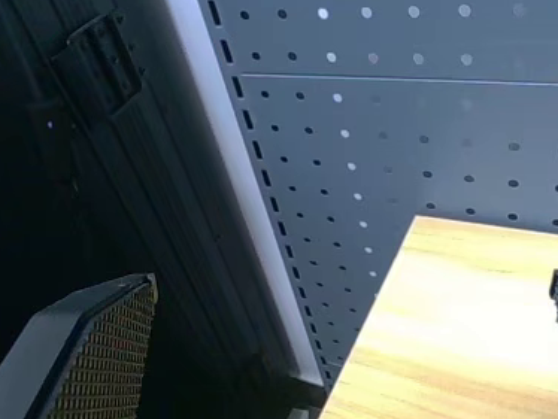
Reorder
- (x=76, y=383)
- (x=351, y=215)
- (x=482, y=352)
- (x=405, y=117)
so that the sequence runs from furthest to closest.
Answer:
(x=351, y=215) > (x=405, y=117) > (x=482, y=352) > (x=76, y=383)

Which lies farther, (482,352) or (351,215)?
(351,215)

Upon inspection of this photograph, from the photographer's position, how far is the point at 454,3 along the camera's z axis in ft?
0.939

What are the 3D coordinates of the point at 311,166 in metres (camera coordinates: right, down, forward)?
(0.024, -0.031, 0.434)

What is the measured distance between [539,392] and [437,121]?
0.534 ft

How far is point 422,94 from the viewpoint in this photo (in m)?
0.335

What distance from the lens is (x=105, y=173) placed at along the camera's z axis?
498mm

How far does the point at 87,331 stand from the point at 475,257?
0.997ft

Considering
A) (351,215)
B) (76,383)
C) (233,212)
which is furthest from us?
(233,212)

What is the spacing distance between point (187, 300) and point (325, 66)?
1.170 feet

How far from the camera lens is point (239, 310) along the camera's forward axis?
0.719m

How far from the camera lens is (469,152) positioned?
1.131 ft

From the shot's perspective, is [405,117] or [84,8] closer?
[405,117]

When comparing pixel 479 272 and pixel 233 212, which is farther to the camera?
pixel 233 212

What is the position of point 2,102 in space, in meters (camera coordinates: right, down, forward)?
(-0.187, -0.073, 0.411)

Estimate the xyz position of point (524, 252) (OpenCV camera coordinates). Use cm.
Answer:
(14.3, 2.5, 33.5)

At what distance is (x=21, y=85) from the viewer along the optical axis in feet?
1.378

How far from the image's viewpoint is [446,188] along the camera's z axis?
372mm

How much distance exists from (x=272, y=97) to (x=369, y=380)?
0.203 m

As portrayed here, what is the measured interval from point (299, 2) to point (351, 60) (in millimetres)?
44

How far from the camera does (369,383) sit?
291 millimetres

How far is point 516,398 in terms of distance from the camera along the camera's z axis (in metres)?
0.250

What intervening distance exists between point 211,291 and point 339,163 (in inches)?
12.01
